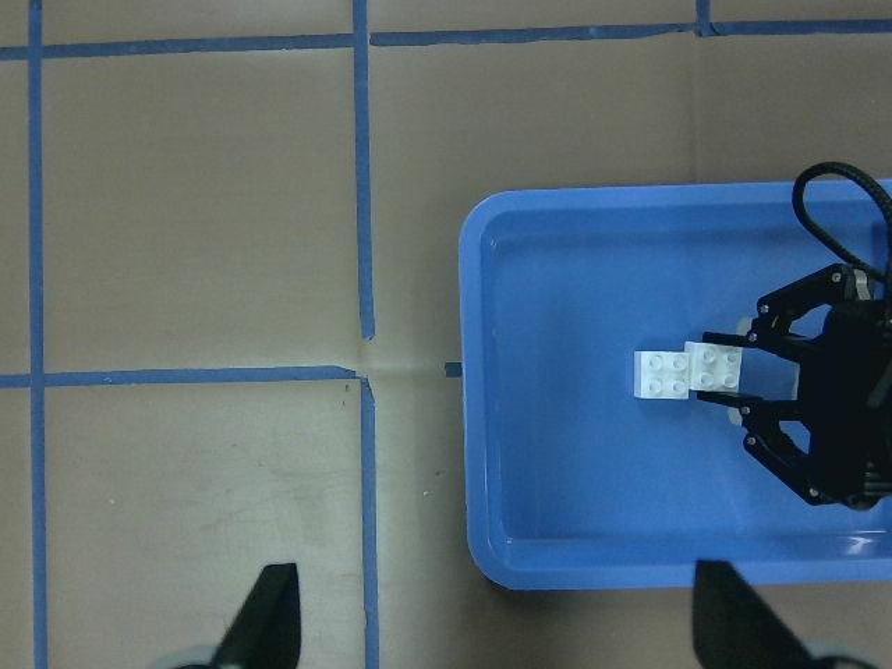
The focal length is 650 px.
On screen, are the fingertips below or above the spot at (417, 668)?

Above

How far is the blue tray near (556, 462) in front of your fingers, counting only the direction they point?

29.3 cm

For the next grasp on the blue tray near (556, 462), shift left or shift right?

Right

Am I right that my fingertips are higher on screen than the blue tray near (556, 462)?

No

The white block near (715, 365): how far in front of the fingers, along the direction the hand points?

28.2 cm

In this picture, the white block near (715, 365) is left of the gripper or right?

Right

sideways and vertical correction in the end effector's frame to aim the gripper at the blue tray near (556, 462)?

Right 6.1 cm, down 6.4 cm

